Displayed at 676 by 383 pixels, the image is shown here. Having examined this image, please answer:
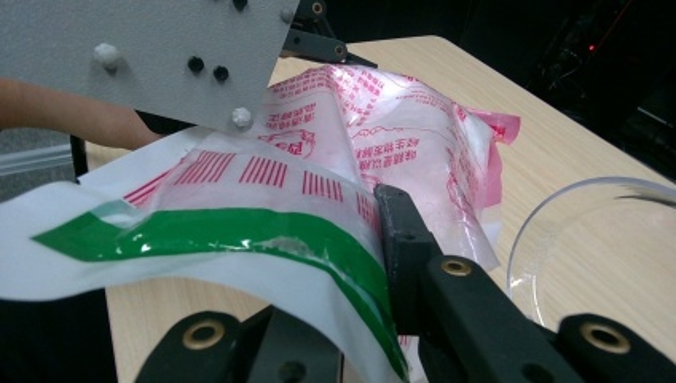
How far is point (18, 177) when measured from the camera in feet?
3.33

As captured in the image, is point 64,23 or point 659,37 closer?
point 64,23

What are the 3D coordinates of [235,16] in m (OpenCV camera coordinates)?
(-0.028, -0.048, 0.095)

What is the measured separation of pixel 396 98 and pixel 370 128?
0.02 meters

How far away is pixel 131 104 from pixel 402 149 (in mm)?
94

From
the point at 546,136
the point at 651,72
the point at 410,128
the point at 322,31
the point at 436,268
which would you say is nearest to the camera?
the point at 436,268

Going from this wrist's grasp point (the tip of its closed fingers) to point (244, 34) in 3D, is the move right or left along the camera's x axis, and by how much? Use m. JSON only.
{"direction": "left", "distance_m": 0.035}

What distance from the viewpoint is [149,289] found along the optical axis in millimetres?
246

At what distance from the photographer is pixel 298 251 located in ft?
0.27

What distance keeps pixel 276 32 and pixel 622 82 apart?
6.087 ft

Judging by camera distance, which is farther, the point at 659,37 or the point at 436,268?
the point at 659,37

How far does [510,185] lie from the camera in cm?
38.0

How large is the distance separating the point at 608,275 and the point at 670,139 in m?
1.92

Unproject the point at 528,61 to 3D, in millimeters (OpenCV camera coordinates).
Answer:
(809, -549, 1457)

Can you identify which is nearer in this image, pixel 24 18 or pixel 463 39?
pixel 24 18

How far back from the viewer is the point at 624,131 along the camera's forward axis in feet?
5.65

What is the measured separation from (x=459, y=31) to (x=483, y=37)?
0.347 feet

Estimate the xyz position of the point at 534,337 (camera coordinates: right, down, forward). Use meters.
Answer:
(0.030, 0.022, 0.053)

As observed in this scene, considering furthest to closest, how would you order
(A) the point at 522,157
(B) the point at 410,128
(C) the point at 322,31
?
(A) the point at 522,157 → (C) the point at 322,31 → (B) the point at 410,128

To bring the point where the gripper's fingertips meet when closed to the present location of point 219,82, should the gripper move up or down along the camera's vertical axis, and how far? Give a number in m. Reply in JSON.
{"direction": "up", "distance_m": 0.038}

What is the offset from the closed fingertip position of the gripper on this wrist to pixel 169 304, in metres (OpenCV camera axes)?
(-0.126, 0.072, 0.128)

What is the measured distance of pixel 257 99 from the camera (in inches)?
4.20

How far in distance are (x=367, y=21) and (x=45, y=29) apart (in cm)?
145.5

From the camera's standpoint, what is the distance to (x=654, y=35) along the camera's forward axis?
1.35m

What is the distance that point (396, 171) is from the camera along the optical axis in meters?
0.13

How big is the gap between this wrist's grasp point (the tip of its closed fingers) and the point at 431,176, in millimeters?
30

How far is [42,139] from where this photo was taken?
3.638 feet
